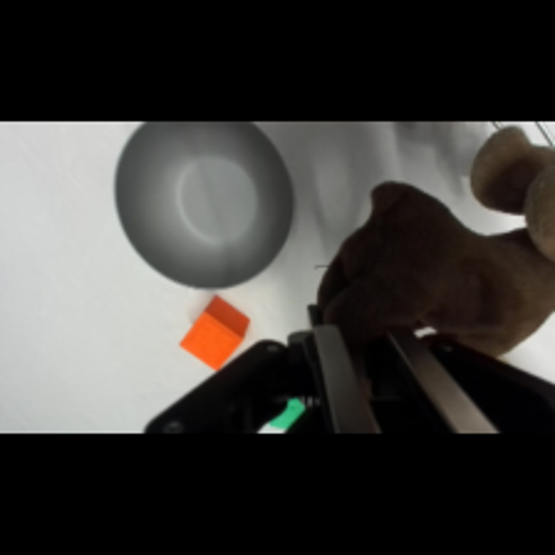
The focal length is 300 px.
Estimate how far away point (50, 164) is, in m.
0.35
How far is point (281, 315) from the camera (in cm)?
38.4
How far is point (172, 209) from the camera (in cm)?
34.4
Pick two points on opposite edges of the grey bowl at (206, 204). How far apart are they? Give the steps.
Real size ≈ 17.4 cm
Opposite edges: (117, 205), (291, 205)
Apparent size = 291 − 117 = 174 px
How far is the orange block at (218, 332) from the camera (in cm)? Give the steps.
Real size ≈ 6.6 cm
Opposite edges: (201, 357), (234, 311)
Apparent size = √((234 − 201)² + (357 − 311)²) = 57 px
Depth = focal length × real size / apparent size = 300 × 6.6 / 57 = 34.7 cm
